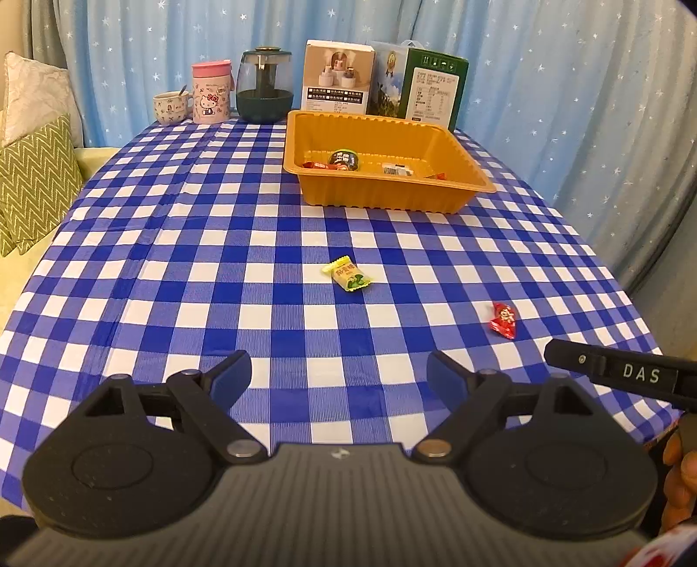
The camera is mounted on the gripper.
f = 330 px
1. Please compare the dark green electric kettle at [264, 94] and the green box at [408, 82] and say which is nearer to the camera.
the green box
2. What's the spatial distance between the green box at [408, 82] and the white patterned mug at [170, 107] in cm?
50.5 centimetres
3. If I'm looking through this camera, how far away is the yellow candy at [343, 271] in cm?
31.1 centimetres
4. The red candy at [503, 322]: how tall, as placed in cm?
1.8 centimetres
